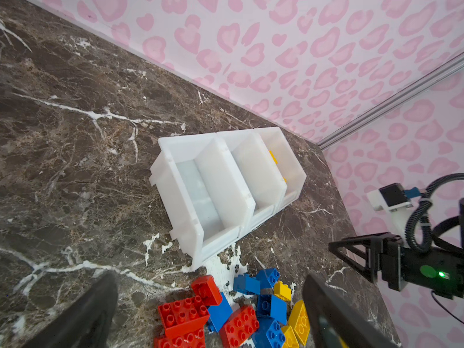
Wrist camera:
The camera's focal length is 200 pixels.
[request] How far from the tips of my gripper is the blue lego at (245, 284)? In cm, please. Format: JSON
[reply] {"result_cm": 25.8}
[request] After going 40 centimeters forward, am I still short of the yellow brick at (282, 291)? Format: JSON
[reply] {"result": false}
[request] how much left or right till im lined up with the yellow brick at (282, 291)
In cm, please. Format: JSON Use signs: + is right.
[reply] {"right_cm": 14.0}
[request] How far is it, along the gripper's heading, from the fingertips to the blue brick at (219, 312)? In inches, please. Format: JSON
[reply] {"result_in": 4.3}
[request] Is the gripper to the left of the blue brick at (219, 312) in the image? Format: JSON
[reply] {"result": true}
